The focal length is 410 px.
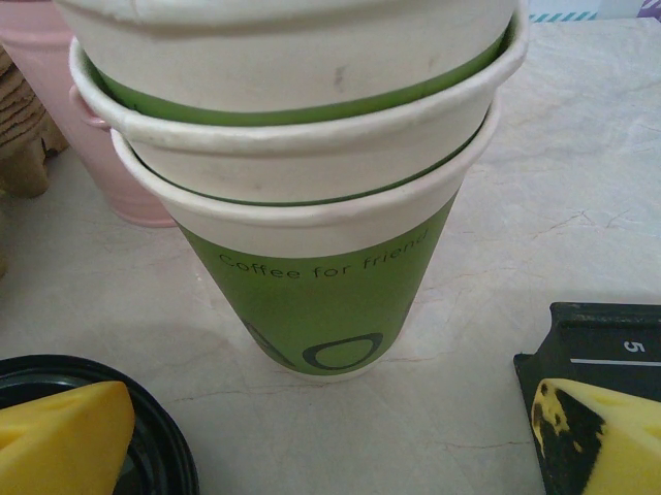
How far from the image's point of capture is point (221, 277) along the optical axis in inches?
4.09

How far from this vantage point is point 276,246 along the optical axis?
79 millimetres

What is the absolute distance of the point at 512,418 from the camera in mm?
148

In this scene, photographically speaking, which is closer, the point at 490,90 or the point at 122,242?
the point at 490,90

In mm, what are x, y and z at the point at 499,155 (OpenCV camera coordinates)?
(105, -57, 244)

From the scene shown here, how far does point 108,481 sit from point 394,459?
0.308 ft

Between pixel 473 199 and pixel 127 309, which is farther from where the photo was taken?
pixel 473 199

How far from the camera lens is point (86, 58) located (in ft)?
0.232

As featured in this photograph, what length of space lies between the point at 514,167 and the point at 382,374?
0.151m

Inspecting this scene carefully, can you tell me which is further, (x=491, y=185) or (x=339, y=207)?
(x=491, y=185)

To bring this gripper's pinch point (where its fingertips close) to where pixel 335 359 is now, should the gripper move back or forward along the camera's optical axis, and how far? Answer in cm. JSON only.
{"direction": "forward", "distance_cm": 4.2}

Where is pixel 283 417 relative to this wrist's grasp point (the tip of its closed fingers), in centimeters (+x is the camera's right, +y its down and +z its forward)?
(-1.7, 2.9, 6.1)

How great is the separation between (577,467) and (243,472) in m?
0.107

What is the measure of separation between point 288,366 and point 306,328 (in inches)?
1.66

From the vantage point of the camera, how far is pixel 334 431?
0.149 metres

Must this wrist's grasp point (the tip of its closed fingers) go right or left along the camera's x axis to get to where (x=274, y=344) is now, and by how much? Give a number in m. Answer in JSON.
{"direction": "left", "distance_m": 0.018}

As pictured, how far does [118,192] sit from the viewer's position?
207 millimetres

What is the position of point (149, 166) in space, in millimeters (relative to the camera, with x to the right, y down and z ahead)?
(-33, -16, 76)

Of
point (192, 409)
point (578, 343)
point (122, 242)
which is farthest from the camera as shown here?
point (122, 242)

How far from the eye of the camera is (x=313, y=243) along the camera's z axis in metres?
0.077

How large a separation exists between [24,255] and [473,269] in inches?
9.11

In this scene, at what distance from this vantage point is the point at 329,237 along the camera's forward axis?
76 mm

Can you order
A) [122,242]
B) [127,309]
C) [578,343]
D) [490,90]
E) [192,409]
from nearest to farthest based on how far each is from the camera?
[490,90] < [578,343] < [192,409] < [127,309] < [122,242]

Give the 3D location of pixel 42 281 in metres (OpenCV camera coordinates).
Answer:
(-0.142, 0.016, 0.202)

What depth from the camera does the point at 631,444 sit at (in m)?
0.064

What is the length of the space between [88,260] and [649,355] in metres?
0.238

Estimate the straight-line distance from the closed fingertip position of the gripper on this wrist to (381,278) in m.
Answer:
0.031
